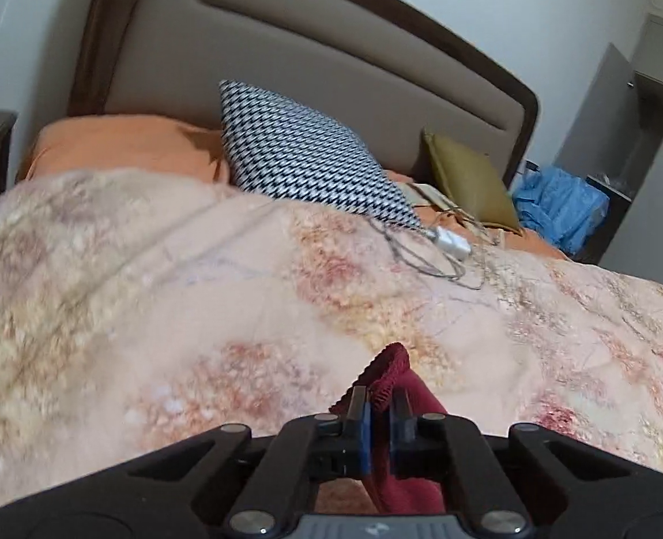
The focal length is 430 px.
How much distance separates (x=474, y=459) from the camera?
0.077 m

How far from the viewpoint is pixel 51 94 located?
0.848m

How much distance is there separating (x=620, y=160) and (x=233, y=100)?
3.137 meters

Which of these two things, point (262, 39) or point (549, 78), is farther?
point (549, 78)

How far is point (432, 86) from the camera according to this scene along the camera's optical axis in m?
1.380

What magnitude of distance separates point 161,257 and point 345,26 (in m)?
1.087

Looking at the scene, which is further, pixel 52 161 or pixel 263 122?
pixel 263 122

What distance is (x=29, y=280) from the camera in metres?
0.251

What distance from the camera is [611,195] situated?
2481 millimetres

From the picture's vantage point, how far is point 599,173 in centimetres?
267.3

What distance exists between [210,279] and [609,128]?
314.6cm

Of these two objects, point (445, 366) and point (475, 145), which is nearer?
point (445, 366)

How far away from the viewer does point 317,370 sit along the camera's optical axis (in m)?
0.288

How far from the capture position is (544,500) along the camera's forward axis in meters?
0.064

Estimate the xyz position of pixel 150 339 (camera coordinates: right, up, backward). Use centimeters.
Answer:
(-11.8, -4.3, -25.5)

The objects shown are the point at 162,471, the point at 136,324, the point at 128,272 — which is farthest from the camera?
the point at 128,272

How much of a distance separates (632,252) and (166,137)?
8.844 feet

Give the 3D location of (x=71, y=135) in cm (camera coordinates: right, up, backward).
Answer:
(-52.5, 27.0, -71.0)

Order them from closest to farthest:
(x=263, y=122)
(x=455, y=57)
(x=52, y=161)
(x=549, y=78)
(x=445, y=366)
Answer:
1. (x=445, y=366)
2. (x=52, y=161)
3. (x=263, y=122)
4. (x=455, y=57)
5. (x=549, y=78)

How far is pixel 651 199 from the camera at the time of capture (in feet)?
7.096

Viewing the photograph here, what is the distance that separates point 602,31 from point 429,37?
160.7cm

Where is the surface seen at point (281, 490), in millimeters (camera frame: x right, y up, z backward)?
(-10, -39, -68)

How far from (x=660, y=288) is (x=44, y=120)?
193.6 cm
